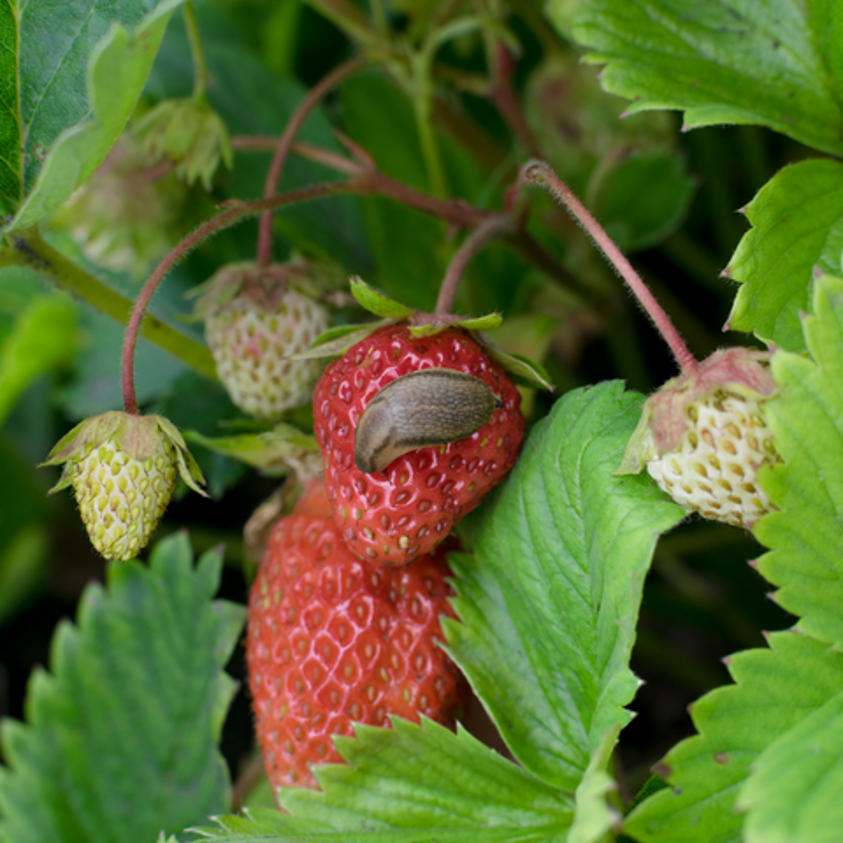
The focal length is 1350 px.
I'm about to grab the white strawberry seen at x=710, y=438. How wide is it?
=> 19 mm
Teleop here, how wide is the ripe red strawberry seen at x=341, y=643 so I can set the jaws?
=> 27 mm
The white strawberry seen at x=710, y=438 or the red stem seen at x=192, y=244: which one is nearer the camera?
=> the white strawberry
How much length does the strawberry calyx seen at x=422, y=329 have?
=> 33 mm
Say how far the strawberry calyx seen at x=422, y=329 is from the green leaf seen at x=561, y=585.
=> 37 mm
